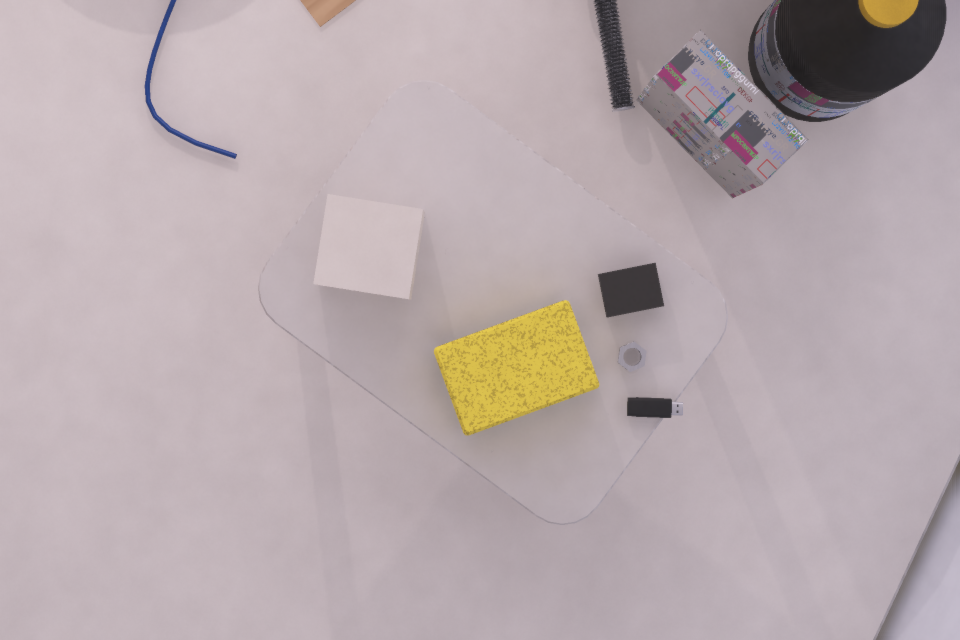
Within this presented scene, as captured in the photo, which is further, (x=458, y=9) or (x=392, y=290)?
(x=458, y=9)

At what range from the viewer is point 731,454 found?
5.553ft

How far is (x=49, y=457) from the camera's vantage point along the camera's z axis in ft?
5.553

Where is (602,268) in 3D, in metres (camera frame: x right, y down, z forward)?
(0.074, -0.031, 1.570)

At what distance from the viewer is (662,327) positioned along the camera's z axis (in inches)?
61.81

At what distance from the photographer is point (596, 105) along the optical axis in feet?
5.551

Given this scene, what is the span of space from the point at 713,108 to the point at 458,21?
0.248 meters

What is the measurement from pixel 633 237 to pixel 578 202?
0.130ft

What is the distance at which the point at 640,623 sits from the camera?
1.693 m

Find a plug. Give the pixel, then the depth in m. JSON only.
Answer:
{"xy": [653, 407], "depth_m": 1.563}

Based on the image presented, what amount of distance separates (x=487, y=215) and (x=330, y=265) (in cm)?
11.0

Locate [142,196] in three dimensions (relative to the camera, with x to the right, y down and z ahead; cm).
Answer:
(-22.1, -8.1, 169.2)

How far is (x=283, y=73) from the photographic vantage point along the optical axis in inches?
66.61

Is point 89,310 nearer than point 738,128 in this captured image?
No

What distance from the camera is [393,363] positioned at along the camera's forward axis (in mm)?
1570

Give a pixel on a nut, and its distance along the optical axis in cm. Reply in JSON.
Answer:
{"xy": [639, 363], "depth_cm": 156.1}

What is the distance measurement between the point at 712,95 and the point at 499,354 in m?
0.197

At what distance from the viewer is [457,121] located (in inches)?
61.80
